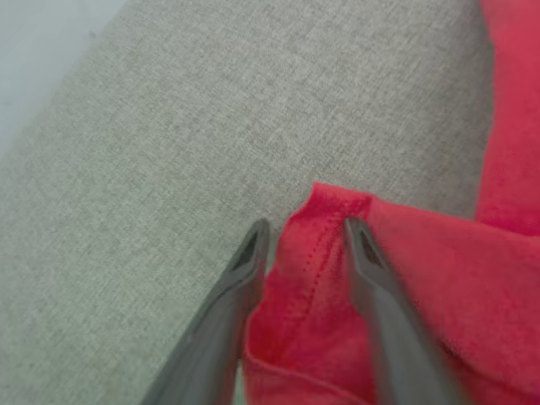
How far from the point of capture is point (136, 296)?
10.8 cm

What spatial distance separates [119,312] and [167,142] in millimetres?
63

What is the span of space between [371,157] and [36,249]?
130 mm

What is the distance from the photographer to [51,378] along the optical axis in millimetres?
107

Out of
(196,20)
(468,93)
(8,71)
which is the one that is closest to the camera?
(468,93)

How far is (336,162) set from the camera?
0.331ft

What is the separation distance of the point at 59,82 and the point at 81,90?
1.6 cm

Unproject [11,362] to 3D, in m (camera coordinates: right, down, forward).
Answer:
(-0.095, 0.059, 0.112)

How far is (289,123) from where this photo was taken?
0.353ft

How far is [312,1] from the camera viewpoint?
0.377 feet

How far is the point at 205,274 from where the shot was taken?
0.337 ft

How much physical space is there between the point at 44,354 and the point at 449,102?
0.551 ft

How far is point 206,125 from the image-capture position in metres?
0.115

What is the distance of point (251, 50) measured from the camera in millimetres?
117

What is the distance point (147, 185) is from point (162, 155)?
1.2 centimetres

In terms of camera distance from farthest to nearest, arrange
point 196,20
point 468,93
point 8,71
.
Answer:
point 8,71 > point 196,20 > point 468,93

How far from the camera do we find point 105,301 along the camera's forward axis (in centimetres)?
11.0

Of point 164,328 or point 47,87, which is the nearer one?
point 164,328

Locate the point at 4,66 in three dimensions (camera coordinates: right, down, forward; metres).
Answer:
(-0.125, -0.064, 0.151)

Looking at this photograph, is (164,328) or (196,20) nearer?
(164,328)

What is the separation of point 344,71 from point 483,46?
0.049 metres

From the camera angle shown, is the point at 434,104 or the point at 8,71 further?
the point at 8,71

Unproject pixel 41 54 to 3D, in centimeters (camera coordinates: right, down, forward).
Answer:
(-10.3, -6.7, 14.5)
